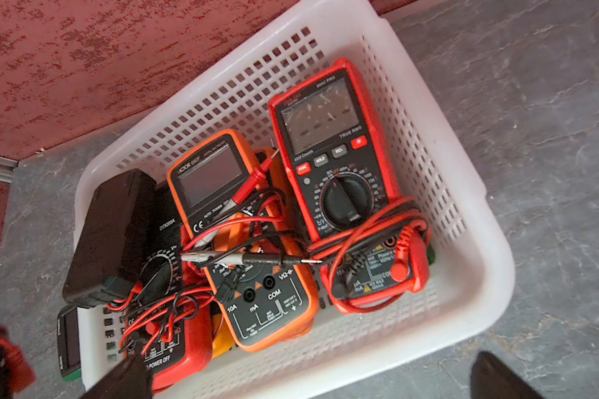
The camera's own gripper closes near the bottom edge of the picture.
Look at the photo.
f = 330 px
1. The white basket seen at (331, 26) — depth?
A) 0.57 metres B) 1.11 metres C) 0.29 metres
C)
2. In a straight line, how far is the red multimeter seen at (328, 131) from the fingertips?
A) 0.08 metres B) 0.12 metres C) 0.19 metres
C)
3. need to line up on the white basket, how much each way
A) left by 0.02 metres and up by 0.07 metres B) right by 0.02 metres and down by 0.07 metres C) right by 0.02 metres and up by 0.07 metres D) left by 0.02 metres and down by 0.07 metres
C)
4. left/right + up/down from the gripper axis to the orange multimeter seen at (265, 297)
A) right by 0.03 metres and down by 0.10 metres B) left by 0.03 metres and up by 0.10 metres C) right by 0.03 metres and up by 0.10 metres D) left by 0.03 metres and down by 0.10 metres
D)
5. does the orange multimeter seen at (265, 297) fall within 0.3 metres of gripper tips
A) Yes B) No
A)
